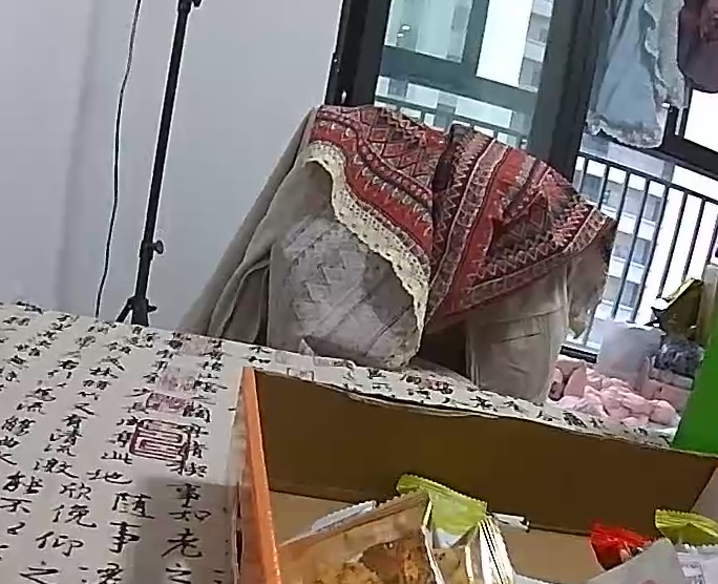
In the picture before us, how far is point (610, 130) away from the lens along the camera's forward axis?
2.60 metres

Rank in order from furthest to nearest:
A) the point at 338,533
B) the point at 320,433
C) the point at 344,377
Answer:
1. the point at 344,377
2. the point at 320,433
3. the point at 338,533

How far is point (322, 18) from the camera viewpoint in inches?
73.60

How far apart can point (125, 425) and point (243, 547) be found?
215 millimetres

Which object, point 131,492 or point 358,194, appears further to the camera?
point 358,194

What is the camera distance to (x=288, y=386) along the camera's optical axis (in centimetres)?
41.8

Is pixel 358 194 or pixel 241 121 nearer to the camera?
pixel 358 194

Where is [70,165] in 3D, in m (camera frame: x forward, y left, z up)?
(1.766, 0.666, 0.318)

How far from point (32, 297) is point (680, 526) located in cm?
155.6

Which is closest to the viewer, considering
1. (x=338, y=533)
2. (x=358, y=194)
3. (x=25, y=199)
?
(x=338, y=533)

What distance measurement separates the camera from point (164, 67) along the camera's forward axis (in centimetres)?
166.8

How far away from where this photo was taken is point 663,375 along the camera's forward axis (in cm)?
347.3

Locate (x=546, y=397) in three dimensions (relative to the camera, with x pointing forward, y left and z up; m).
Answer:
(1.390, -0.342, -0.178)

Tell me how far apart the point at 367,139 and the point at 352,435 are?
0.89 meters

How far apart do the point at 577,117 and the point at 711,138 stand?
2109mm

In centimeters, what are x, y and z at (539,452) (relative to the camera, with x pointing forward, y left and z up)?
(45.3, -10.9, -9.0)

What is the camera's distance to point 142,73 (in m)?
1.67

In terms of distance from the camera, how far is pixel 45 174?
1.60 meters

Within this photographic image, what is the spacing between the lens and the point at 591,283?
1322 mm

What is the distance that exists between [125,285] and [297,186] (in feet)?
2.38

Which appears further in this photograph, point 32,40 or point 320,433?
point 32,40

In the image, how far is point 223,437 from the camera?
0.49 m

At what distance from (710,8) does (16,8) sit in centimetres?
233.3
